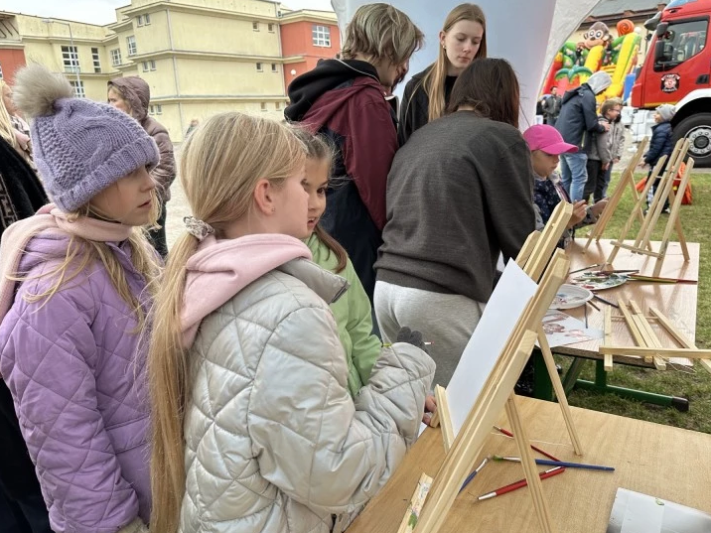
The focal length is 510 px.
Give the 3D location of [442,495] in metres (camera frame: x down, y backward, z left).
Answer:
(0.32, -0.71, -0.12)

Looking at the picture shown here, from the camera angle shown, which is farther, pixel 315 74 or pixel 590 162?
pixel 590 162

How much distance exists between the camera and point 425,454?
1205mm

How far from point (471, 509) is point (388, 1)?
320cm

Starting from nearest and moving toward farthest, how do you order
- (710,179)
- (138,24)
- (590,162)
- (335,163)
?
(335,163) < (590,162) < (710,179) < (138,24)

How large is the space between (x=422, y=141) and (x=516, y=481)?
109 cm

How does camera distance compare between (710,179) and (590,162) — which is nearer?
(590,162)

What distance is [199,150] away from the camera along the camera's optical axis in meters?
0.94

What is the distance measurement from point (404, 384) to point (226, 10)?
112ft

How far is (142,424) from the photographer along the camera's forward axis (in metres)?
1.15

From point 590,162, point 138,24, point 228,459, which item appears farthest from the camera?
point 138,24

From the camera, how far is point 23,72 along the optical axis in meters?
1.08

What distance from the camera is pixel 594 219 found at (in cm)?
303

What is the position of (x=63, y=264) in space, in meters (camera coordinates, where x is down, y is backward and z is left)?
(0.00, -1.08, 0.62)

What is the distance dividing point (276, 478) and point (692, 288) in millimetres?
2068

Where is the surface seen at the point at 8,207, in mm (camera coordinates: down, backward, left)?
(-155, -1348, 915)

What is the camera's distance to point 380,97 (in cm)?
192

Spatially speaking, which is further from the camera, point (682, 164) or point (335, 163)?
point (682, 164)

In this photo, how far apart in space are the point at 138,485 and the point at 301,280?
659mm

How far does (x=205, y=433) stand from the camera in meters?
0.84

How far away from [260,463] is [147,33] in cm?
3272

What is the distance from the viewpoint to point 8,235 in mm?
1164

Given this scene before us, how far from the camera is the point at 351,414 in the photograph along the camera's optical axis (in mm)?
814
